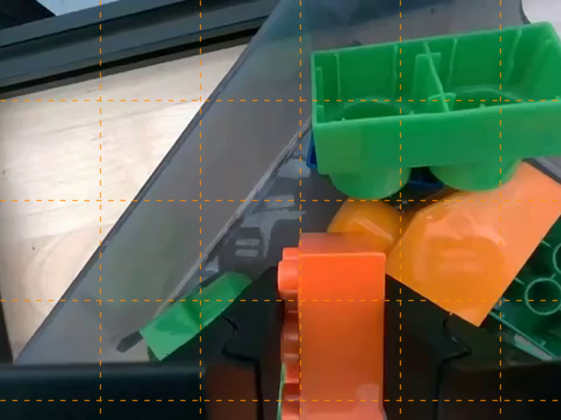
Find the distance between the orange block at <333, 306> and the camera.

8.0 centimetres

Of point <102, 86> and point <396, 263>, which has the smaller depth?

Point <396, 263>

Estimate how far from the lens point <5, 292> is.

17.8 centimetres

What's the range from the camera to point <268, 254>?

16.1 centimetres

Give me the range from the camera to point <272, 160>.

15.9 centimetres

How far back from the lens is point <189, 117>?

16.5 centimetres

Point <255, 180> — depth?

16.0 centimetres

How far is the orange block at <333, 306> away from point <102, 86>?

14.8 centimetres

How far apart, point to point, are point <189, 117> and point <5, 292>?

12.2 centimetres

